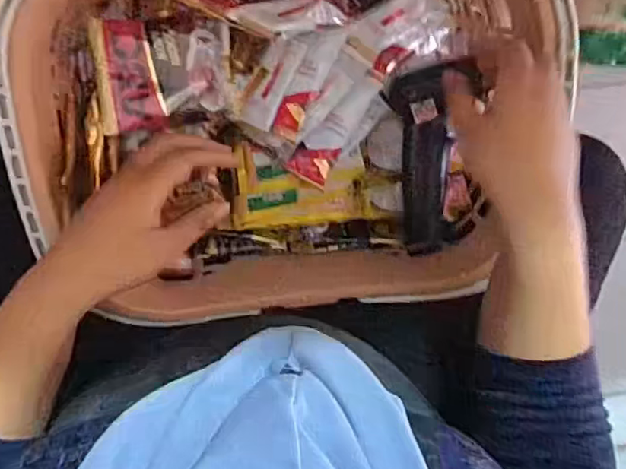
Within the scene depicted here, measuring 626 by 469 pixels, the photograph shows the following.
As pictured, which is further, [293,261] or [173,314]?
[293,261]

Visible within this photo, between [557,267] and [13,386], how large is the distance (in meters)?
0.34

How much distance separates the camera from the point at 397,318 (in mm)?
504

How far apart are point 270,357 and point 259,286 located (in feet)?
0.57

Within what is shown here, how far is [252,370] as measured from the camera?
0.33m

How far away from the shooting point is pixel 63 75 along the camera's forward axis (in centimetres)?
45.2

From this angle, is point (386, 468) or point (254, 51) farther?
point (254, 51)

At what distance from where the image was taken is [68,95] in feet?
1.50

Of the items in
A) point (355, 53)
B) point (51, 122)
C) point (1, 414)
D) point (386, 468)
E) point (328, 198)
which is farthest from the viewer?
point (328, 198)

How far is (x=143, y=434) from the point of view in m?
0.27

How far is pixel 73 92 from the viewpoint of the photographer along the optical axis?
46.1cm

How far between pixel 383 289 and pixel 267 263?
109mm

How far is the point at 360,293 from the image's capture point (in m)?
0.52

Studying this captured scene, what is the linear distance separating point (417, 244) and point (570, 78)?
7.57 inches

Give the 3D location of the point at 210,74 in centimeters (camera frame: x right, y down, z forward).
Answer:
(-8.3, -13.0, 46.6)

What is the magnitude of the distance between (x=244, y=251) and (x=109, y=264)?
173 mm

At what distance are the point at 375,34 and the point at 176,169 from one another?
201 millimetres

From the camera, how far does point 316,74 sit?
0.48m

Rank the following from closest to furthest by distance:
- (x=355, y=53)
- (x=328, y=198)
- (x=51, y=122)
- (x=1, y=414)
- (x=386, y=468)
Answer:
(x=386, y=468) → (x=1, y=414) → (x=51, y=122) → (x=355, y=53) → (x=328, y=198)

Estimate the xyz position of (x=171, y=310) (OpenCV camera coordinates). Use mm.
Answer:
(-117, 63, 487)

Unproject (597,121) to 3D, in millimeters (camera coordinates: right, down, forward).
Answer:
(659, -263, 1343)

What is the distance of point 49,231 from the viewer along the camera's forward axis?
428 mm

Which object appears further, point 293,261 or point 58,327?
point 293,261
